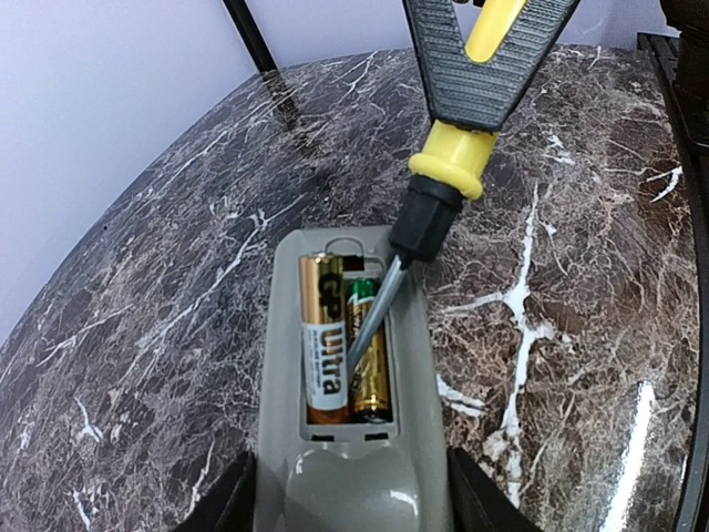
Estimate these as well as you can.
From where this photo was taken, how far away is the point at column 67, row 398? Measure in millimetres. I'd estimate 274mm.
Between the point at column 566, row 203 and the point at column 140, row 254, which is at greater depth? The point at column 140, row 254 is further away.
Compare the depth of the point at column 62, row 426 and the point at column 438, row 316; which is closer to the camera? I'd say the point at column 438, row 316.
How far is the point at column 62, row 426 away from the point at column 566, row 203? Measure in millimetres. That's roughly 445mm.
How far off is the point at column 161, row 182 from whoever took this picture? Measure in millimetres. 495mm, roughly.
Depth reading at the point at column 78, row 379? Measure in millimetres. Depth: 285mm.
